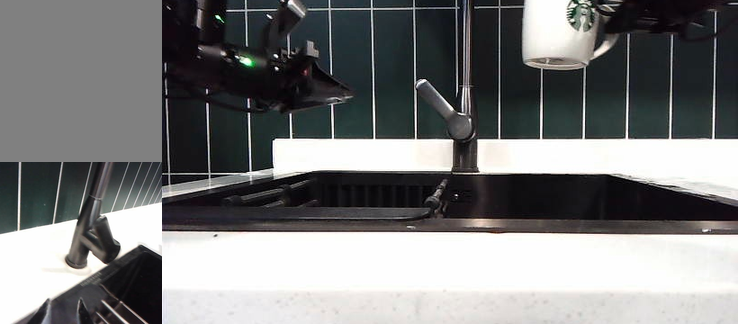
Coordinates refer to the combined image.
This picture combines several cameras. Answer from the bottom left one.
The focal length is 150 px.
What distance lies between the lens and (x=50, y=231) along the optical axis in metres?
0.31

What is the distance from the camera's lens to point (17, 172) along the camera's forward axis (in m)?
0.22

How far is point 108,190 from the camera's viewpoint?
0.42 meters

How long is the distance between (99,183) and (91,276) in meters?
0.17

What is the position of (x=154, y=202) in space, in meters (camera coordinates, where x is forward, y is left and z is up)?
(0.760, -0.362, 0.198)

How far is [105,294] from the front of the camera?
26.5 centimetres

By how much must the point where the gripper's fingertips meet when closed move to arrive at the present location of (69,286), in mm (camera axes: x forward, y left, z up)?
(173, 10, -37)

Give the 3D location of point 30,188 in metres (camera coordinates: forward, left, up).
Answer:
(0.249, 0.082, 0.088)

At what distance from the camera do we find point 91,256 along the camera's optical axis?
0.36 meters

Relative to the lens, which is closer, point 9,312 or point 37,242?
point 9,312

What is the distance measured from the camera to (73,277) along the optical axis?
0.943ft

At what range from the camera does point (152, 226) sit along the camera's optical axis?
2.090 feet

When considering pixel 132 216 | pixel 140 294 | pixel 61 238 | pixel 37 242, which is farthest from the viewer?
pixel 132 216

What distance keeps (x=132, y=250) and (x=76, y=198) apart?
210 millimetres

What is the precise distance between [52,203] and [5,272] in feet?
0.49

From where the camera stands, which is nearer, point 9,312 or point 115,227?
point 9,312

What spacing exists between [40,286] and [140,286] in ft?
1.09

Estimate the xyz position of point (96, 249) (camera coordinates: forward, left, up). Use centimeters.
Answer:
(25.1, -2.6, -1.0)

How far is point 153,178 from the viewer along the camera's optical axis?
1.944ft

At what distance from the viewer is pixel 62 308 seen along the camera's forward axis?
8.69 inches

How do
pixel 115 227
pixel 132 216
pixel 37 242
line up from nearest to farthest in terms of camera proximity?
pixel 37 242
pixel 115 227
pixel 132 216

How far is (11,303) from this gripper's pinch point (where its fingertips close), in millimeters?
157

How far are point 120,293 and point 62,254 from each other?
0.26 metres

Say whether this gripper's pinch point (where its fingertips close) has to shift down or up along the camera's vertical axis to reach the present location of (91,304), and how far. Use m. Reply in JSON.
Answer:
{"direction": "down", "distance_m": 0.059}

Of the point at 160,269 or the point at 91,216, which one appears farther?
the point at 160,269

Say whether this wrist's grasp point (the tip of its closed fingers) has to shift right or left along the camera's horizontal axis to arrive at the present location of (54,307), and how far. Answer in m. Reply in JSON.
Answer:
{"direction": "left", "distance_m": 0.028}

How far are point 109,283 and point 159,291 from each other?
0.655 ft
